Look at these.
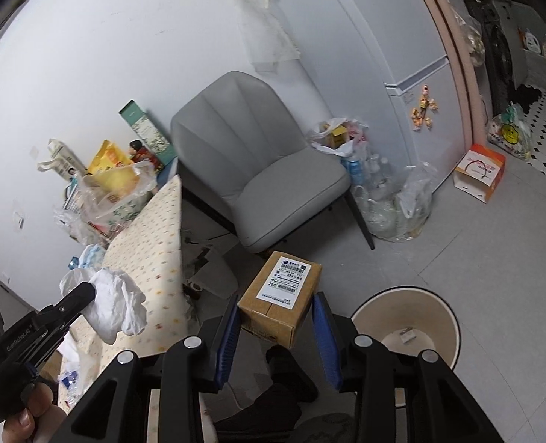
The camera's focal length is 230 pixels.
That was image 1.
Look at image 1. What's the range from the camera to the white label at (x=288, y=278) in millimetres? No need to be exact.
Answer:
121 mm
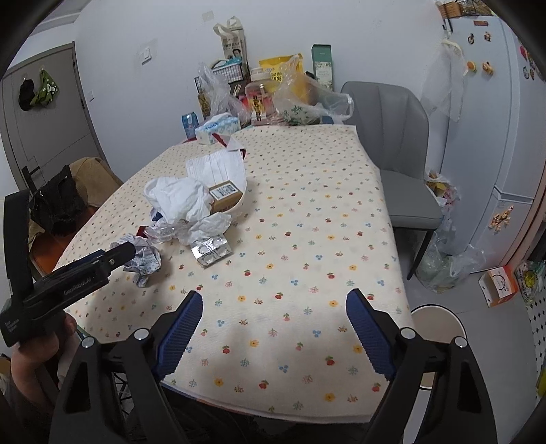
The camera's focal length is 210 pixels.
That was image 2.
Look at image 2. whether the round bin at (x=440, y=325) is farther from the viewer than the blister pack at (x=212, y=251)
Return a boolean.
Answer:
true
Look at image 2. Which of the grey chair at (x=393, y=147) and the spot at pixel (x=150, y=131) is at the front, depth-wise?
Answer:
the grey chair at (x=393, y=147)
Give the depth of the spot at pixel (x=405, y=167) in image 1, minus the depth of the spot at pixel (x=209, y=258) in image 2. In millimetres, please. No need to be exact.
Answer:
637 mm
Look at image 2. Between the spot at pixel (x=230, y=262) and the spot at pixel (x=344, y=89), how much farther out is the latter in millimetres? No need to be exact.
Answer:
556 mm
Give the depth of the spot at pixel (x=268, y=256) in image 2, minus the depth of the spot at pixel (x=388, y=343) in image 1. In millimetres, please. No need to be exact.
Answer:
-269 mm
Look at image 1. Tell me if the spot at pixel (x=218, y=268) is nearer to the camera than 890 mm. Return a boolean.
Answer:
false
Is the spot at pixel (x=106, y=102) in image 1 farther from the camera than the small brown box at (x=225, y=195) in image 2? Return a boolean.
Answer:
true
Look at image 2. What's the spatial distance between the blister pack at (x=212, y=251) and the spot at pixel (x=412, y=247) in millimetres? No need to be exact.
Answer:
1230 mm
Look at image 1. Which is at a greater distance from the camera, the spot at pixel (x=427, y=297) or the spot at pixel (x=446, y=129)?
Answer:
the spot at pixel (x=446, y=129)
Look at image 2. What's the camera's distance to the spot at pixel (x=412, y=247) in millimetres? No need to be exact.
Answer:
1058 mm
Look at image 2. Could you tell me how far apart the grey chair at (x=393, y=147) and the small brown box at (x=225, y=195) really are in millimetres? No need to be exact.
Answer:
985 mm
